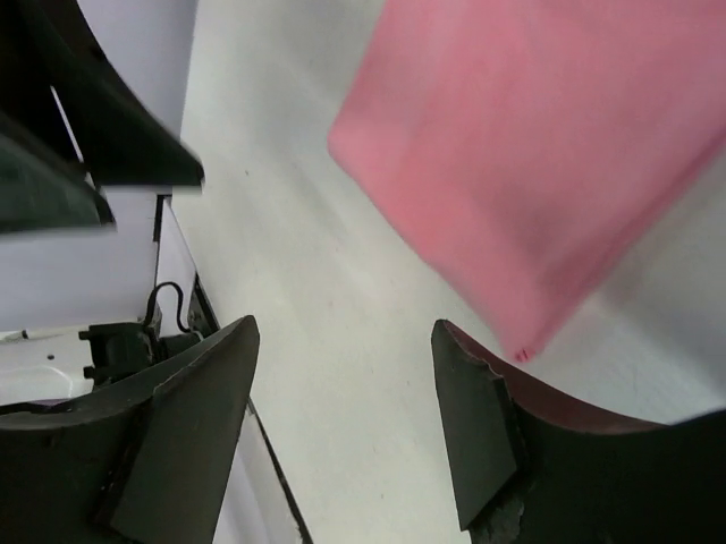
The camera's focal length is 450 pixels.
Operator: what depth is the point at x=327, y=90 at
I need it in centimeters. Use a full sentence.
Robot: The distance between the lens and the point at x=327, y=90 is 33.6 cm.
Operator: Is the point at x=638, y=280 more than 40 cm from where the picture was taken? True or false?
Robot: false
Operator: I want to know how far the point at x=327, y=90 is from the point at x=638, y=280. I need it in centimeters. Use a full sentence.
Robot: The straight-line distance between the point at x=327, y=90 and the point at x=638, y=280 is 25.7 cm.
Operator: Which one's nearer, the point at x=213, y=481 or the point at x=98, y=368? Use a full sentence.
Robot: Of the point at x=213, y=481 and the point at x=98, y=368, the lower depth value goes to the point at x=213, y=481.
